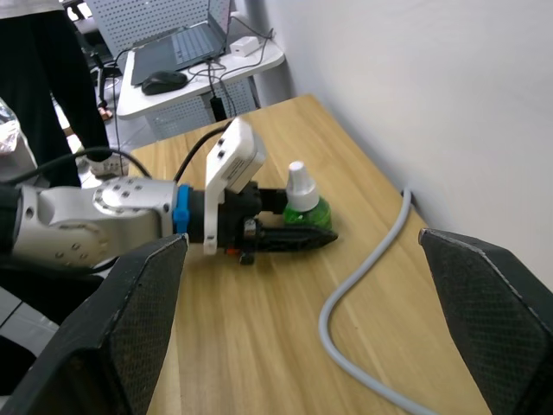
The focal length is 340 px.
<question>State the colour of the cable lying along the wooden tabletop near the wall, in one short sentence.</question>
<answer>The cable is grey.</answer>
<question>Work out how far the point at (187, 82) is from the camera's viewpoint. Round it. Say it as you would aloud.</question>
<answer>Seventy-seven centimetres.</answer>
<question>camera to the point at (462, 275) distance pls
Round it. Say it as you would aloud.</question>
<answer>Eight centimetres.</answer>
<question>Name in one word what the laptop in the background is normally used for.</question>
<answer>Computing</answer>
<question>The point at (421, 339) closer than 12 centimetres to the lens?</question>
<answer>No.</answer>
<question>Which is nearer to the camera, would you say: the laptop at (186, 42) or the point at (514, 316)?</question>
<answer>The point at (514, 316).</answer>
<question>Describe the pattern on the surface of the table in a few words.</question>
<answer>Light brown wood grain</answer>
